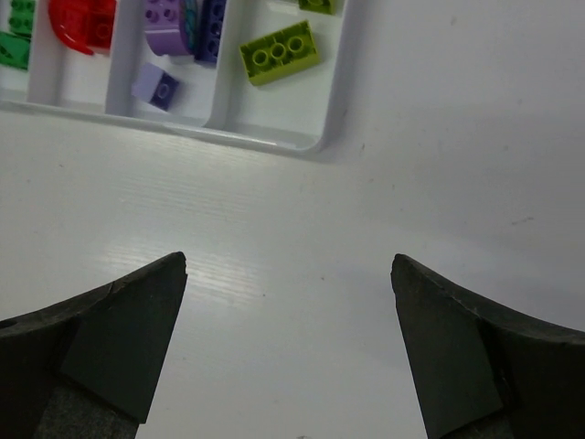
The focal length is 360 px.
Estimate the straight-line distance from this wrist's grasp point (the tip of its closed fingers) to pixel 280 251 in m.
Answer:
0.189

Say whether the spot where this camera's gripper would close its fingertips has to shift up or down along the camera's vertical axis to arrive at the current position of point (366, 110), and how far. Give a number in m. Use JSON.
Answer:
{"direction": "up", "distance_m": 0.114}

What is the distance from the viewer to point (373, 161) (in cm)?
32.1

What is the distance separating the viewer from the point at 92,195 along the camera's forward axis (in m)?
0.362

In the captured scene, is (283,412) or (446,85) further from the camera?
(283,412)

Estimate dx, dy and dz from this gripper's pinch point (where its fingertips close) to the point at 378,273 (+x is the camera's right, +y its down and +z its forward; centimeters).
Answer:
(7.7, 3.2, 17.6)

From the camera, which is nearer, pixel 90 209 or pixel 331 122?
pixel 331 122

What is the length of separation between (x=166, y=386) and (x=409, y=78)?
376 mm

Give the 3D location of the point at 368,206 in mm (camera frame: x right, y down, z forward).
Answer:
(62, -10, 324)

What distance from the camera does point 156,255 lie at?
0.355m

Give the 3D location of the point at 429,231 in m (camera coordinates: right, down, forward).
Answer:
(0.115, 0.013, 0.317)

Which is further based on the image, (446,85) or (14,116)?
(14,116)

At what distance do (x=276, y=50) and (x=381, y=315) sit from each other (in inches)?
9.91

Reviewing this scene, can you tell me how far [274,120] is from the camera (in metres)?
0.329

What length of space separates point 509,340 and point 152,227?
13.51 inches

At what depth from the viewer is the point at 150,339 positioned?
11.6cm

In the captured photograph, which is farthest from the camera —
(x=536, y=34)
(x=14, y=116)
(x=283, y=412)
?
(x=14, y=116)

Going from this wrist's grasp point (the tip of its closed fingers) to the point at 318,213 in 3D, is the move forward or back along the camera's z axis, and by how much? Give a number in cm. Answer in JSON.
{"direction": "forward", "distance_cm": 18.1}

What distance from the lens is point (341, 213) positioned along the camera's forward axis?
327mm

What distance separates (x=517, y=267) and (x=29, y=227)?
47.9cm

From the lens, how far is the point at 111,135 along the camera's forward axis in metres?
0.356

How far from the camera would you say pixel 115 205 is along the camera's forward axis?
0.359 metres

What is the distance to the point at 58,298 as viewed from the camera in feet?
1.225

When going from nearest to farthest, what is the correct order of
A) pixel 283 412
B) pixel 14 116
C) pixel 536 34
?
pixel 536 34, pixel 283 412, pixel 14 116

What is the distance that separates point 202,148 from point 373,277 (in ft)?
0.659

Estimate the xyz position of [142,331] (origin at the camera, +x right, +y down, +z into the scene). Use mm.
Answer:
(-49, 35, 111)

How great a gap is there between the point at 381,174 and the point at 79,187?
30.2cm
